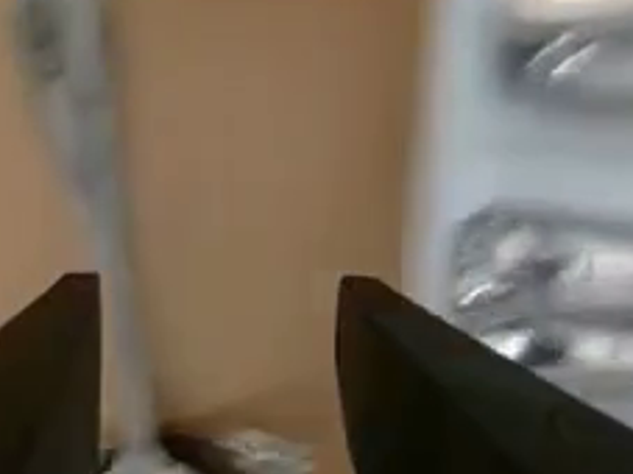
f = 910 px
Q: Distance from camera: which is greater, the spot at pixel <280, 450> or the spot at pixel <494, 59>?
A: The spot at pixel <280, 450>
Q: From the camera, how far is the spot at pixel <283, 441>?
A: 22.9 centimeters
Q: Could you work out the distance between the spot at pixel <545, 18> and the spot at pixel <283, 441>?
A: 11.6 centimeters
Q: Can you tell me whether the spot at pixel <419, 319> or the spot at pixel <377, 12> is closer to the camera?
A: The spot at pixel <419, 319>
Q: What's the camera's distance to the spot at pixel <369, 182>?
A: 19.9 centimeters
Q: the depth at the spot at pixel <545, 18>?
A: 18.1 centimeters
